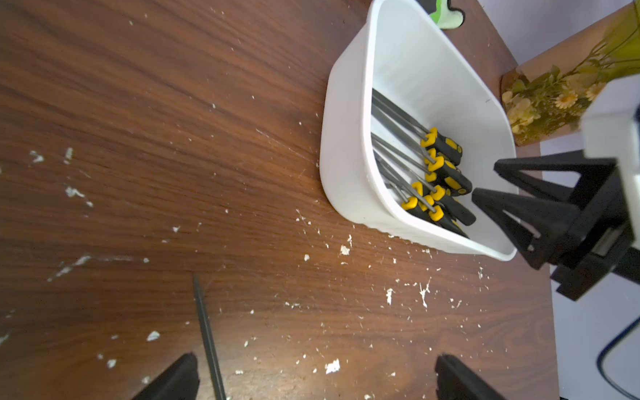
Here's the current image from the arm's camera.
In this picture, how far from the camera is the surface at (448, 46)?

The camera is 8.9 inches from the surface at (448, 46).

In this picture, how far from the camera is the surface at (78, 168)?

The camera is 4.6 inches from the surface at (78, 168).

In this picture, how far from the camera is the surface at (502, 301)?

The camera is 15.1 inches from the surface at (502, 301).

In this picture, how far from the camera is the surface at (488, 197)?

The camera is 9.0 inches from the surface at (488, 197).

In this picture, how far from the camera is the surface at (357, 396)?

The camera is 7.4 inches from the surface at (357, 396).

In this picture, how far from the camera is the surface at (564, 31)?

The camera is 21.6 inches from the surface at (564, 31).

